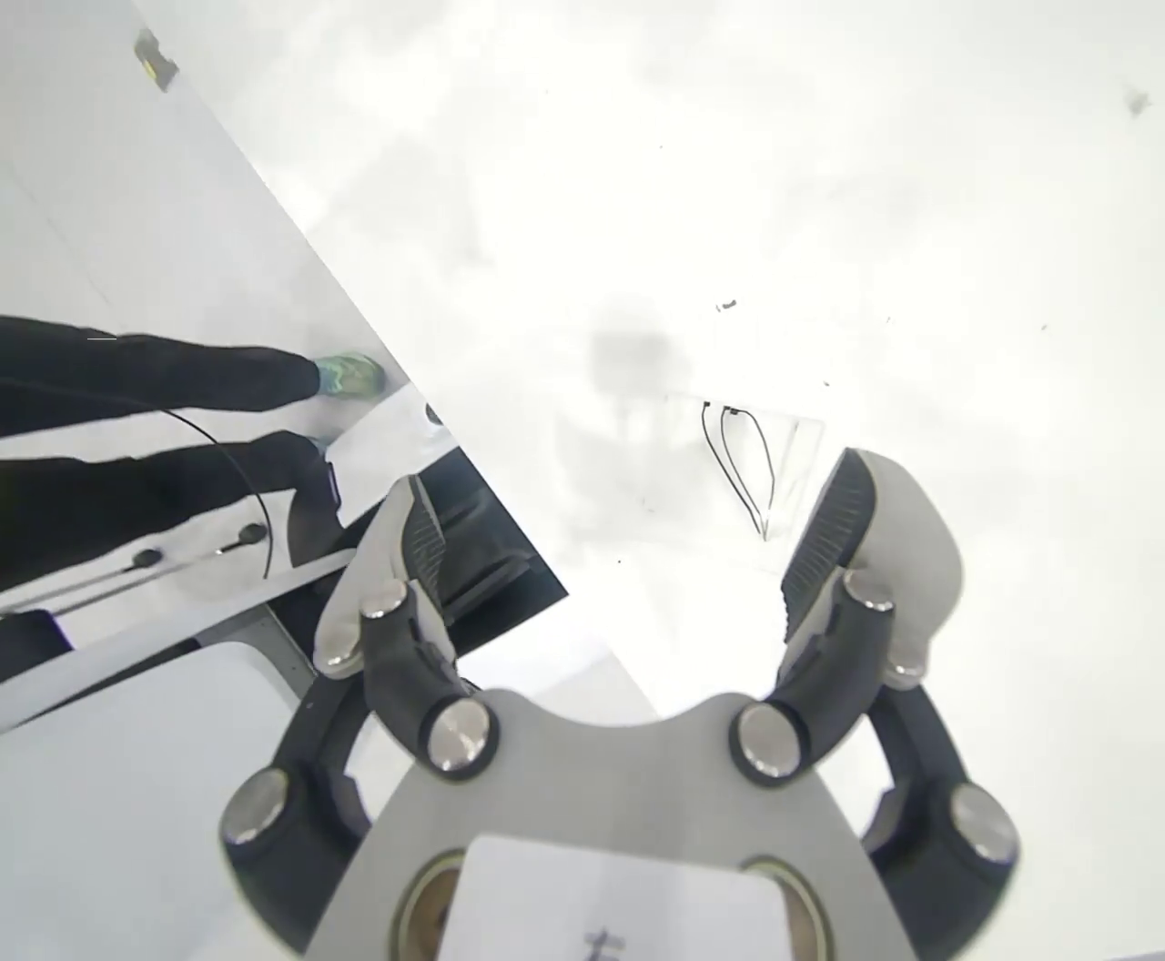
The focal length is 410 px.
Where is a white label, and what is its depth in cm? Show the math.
Location: (528, 899)
Edge pixels: (454, 898), (782, 898)
Size in pixels = 782 - 454 = 328 px
Real size ~ 3.5 cm
Depth = focal length * real size / size in pixels = 410 * 3.5 / 328 = 4.4 cm
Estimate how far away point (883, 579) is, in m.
0.073
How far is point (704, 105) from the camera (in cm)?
23.5
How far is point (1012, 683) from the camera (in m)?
0.259
